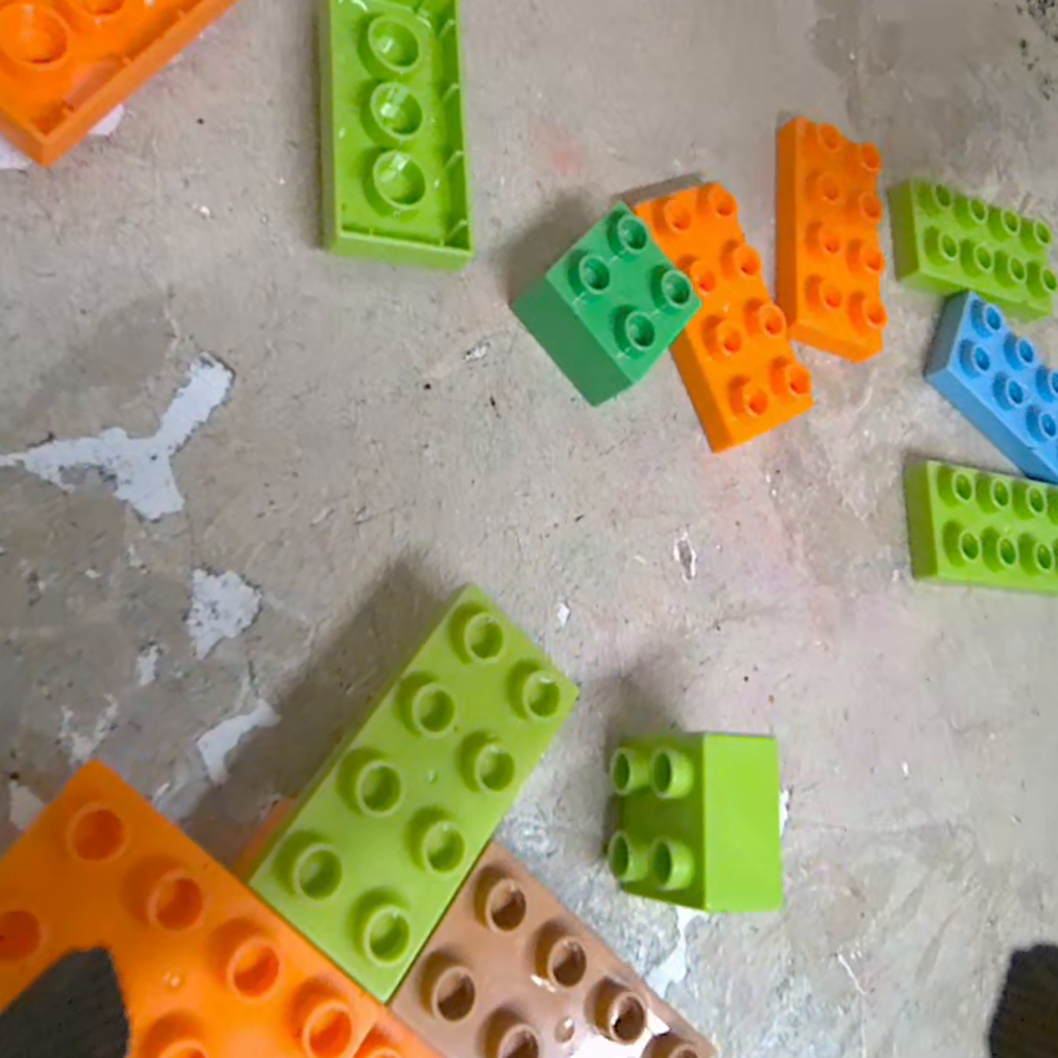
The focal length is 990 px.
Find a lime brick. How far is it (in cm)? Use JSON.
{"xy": [698, 789], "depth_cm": 19.9}
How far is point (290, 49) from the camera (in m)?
0.23
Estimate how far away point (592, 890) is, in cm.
21.5
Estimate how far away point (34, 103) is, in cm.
18.4
